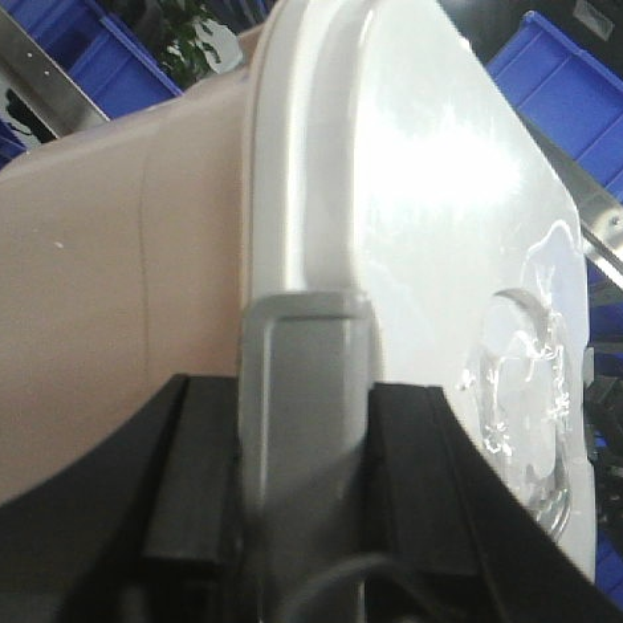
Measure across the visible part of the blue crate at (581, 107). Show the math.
Real span ≈ 13.4 cm
Endpoints: (553, 141), (612, 73)
Span in pixels = sqrt((612 - 553)^2 + (141 - 73)^2) = 90 px
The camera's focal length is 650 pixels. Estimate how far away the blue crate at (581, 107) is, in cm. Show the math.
Distance from the camera = focal length * real span / span in pixels = 650 * 13.4 / 90 = 96.8 cm
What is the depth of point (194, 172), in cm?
13.5
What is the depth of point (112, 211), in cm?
14.7
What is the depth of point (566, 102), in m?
1.023
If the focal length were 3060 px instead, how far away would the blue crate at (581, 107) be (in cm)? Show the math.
Distance from the camera = focal length * real span / span in pixels = 3060 * 13.4 / 90 = 455.6 cm
